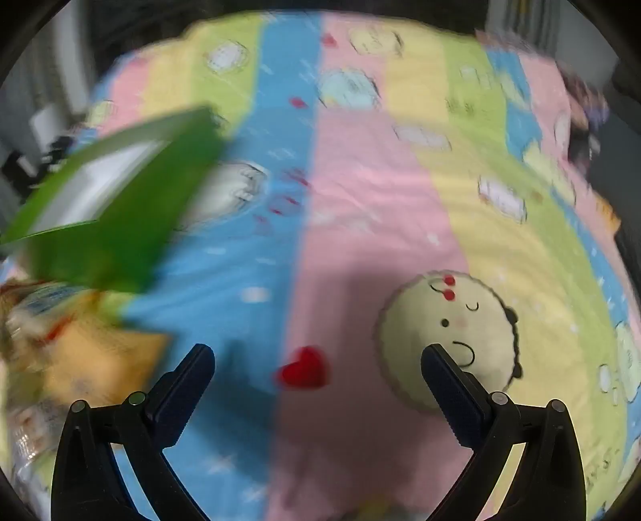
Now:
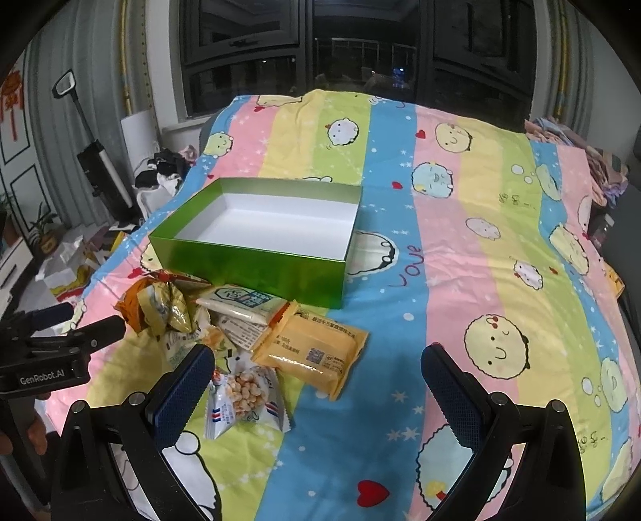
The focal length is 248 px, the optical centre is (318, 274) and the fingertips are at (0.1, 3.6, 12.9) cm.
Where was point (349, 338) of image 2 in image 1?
[118, 358]
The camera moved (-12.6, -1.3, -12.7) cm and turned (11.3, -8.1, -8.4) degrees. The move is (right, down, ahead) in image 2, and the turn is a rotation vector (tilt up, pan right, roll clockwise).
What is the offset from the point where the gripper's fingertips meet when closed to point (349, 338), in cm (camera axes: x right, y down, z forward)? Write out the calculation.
In image 1: (118, 358)
Lens distortion: too large to triangulate
Depth ≈ 22.3 cm
Right of the camera ≈ 2.9 cm
Down from the camera ≈ 6.0 cm
From the fingertips = (right, down, depth) - fingertips = (2.9, 6.0, 22.3) - (0.1, 3.6, 12.9) = (2.8, 2.4, 9.4) cm
Would closing now pinch that exact spot? no
